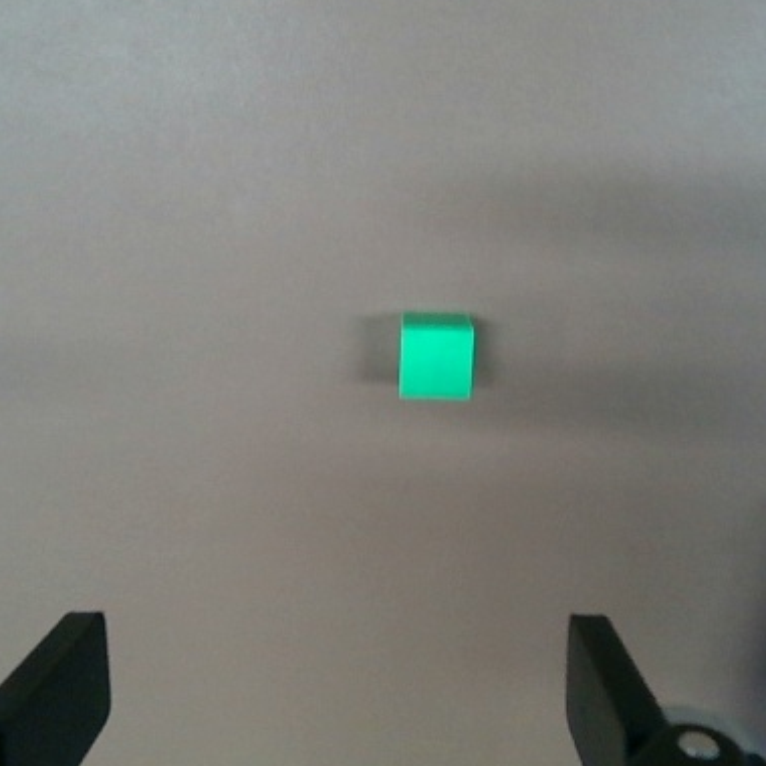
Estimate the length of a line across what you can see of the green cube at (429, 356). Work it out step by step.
Real size: about 3.4 cm
Edges: (400, 356), (472, 356)
Size in pixels = 472 - 400 = 72 px
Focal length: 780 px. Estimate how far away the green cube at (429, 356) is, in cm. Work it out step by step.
Depth = focal length * real size / size in pixels = 780 * 3.4 / 72 = 36.8 cm
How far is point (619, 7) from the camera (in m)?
0.35
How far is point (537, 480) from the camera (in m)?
0.42
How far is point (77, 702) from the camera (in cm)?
13.7
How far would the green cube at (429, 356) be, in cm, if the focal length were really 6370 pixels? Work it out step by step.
Depth = focal length * real size / size in pixels = 6370 * 3.4 / 72 = 300.8 cm
